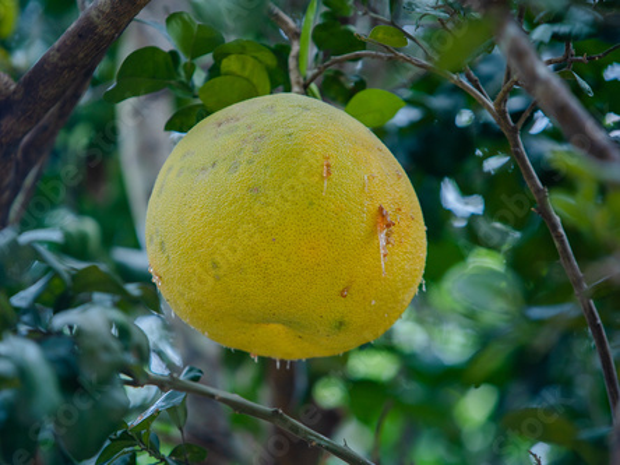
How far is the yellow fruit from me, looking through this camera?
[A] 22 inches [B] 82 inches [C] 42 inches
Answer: A
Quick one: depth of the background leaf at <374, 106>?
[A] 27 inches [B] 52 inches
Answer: A
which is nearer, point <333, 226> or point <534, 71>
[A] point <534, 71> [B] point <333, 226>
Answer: A
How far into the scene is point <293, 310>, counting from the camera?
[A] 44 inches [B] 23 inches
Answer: B
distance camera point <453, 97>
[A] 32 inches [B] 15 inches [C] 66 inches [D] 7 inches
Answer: A
